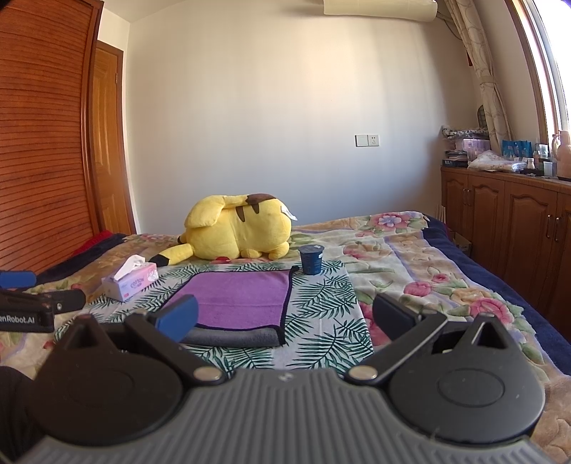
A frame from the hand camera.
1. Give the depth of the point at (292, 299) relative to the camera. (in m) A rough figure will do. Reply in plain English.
From the viewpoint of this photo, the point at (292, 299) is 0.6 m away.
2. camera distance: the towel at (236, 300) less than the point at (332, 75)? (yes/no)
Yes
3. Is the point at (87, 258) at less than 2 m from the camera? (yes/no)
Yes
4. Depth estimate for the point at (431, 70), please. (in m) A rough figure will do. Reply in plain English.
The point at (431, 70) has a depth from the camera of 1.5 m.
